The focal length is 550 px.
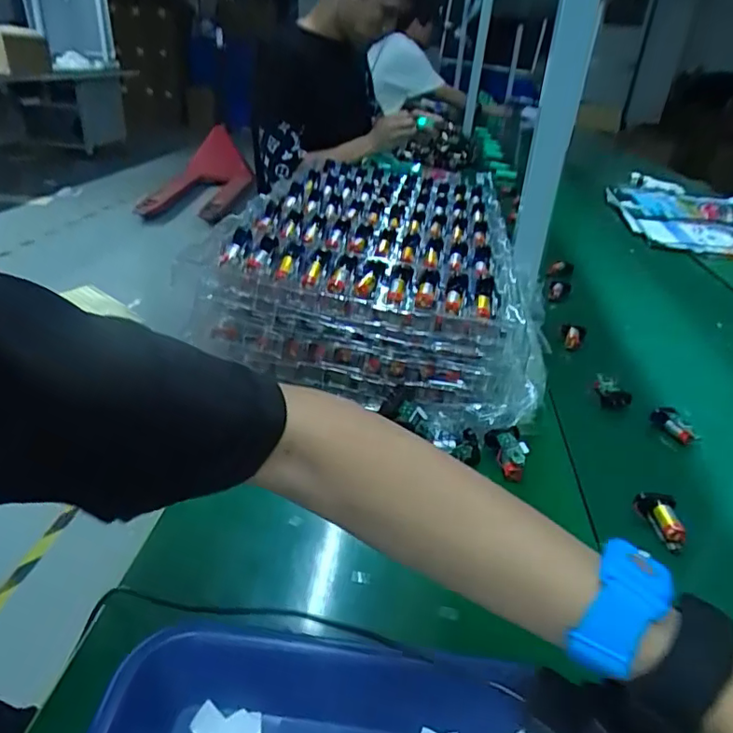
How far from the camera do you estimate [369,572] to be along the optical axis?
0.39 meters

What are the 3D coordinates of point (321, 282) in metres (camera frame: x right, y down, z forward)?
(-0.043, -0.081, 0.523)

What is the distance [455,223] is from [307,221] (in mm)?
204

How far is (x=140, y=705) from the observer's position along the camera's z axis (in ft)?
0.96

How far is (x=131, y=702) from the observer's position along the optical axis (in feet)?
0.96

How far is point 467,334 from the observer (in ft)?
1.62

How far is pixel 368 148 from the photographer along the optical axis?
1492mm

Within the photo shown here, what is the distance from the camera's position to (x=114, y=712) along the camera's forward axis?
0.947ft

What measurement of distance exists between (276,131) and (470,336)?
3.583ft

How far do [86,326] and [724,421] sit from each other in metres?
0.81

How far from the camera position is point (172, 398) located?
25.0cm

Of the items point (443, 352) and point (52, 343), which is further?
point (443, 352)

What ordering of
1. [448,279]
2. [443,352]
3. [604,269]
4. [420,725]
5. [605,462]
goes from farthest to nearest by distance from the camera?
[604,269], [605,462], [448,279], [443,352], [420,725]

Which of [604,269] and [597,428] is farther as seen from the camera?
[604,269]

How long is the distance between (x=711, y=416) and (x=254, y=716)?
2.371ft

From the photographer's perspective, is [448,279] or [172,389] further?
[448,279]

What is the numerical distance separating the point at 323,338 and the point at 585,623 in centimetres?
34.7

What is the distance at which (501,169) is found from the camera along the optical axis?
1.86 meters

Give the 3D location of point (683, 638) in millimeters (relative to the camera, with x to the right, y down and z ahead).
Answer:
(137, 117, 236)

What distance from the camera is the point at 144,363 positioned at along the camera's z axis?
0.810 ft

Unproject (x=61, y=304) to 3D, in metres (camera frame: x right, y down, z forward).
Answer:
(-0.130, -0.026, 0.234)

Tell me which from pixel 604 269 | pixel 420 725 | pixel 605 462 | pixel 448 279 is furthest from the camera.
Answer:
pixel 604 269

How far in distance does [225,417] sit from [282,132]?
125.7cm
